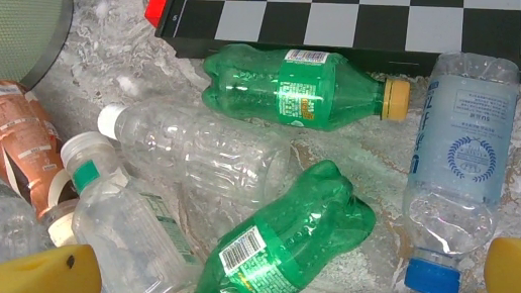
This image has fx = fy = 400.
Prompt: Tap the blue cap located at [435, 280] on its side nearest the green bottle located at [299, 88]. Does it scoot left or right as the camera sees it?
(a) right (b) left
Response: (a)

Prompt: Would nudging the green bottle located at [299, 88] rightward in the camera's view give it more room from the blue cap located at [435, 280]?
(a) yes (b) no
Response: (b)

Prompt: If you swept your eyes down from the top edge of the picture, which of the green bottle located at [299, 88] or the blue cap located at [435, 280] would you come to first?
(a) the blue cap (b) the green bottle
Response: (b)

